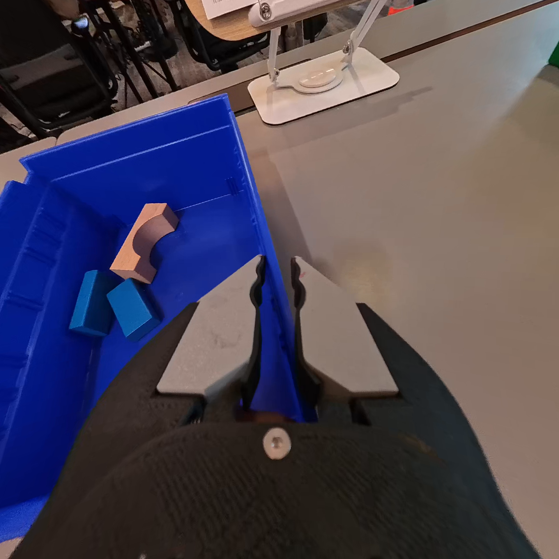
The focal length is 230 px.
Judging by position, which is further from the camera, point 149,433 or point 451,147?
point 451,147

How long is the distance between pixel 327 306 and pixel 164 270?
223 millimetres

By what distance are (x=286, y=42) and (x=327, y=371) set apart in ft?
8.868

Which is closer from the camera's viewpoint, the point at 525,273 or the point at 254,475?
the point at 254,475

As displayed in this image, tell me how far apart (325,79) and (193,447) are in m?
0.503

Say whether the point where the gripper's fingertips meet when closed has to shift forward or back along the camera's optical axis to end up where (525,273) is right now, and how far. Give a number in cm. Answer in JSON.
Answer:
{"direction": "forward", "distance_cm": 4.7}

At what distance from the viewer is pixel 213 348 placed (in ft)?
0.249

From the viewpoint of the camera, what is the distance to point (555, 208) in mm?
223

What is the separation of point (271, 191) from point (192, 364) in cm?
26.6

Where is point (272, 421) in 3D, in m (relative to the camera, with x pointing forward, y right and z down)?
(0.175, -0.005, 0.106)

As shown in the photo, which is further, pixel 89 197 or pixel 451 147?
pixel 451 147

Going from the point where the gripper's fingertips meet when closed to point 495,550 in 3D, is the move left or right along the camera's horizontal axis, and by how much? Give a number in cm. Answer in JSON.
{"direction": "right", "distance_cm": 3.5}

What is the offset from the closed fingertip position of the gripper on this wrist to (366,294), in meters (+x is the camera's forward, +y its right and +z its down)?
(0.062, 0.080, 0.028)

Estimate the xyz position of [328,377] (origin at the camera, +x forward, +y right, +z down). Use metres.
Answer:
(0.067, 0.014, 0.028)

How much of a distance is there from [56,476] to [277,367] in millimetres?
177

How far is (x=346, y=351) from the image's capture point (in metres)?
0.075

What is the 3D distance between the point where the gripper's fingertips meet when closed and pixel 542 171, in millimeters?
306

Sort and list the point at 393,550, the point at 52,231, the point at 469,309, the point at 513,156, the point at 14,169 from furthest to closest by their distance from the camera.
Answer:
the point at 14,169, the point at 513,156, the point at 52,231, the point at 469,309, the point at 393,550

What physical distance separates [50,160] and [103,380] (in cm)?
21.4

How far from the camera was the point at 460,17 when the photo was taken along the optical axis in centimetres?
43.2

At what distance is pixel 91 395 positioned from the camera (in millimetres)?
205

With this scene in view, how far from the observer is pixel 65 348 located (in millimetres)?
204

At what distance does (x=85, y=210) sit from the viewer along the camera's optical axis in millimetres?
269

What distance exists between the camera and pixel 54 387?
18.6 cm

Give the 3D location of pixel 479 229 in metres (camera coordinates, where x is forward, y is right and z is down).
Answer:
(0.226, 0.193, -0.048)

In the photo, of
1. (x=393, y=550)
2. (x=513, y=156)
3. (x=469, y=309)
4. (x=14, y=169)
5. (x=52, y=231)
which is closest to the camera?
(x=393, y=550)

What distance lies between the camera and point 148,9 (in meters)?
2.556
